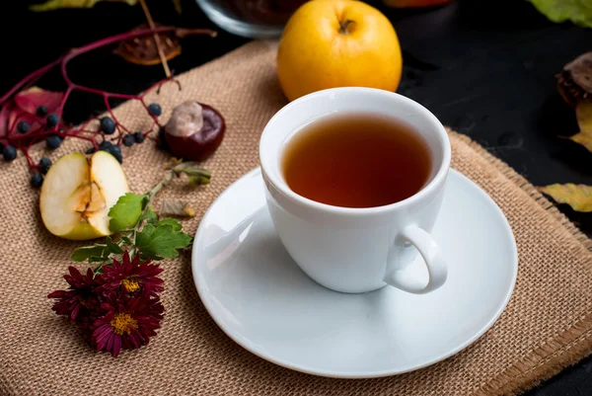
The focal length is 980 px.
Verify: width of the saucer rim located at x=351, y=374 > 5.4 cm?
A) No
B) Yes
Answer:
B) Yes
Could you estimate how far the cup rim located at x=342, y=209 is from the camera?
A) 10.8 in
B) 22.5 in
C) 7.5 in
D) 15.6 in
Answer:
D) 15.6 in
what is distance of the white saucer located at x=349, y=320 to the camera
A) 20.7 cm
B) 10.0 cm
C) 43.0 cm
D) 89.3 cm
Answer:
C) 43.0 cm
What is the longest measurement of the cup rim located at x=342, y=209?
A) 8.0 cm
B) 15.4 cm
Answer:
A) 8.0 cm
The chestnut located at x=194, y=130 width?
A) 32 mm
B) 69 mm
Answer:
A) 32 mm
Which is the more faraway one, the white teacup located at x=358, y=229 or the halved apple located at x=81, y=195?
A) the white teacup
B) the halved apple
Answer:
B) the halved apple
